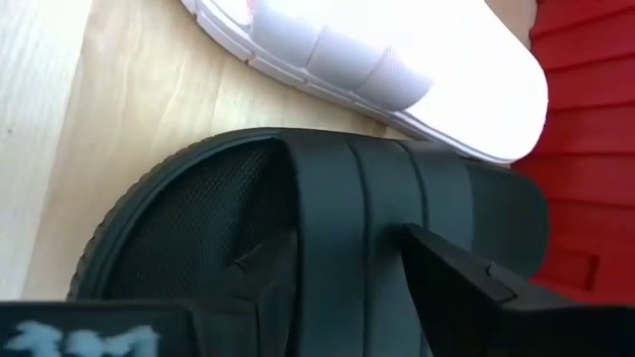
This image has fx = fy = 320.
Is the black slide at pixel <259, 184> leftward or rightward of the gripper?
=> Left
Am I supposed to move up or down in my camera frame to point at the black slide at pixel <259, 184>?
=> Up
